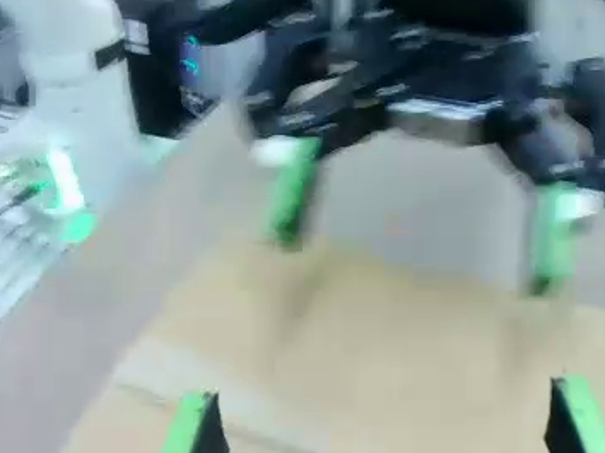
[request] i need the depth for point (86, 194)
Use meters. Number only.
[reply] 0.692
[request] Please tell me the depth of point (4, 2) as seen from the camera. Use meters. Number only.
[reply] 0.515
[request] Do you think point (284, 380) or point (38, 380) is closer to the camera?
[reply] point (284, 380)
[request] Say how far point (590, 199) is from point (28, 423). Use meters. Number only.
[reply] 0.321
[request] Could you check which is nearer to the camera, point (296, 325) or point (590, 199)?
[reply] point (590, 199)
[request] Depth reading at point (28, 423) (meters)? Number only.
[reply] 0.330
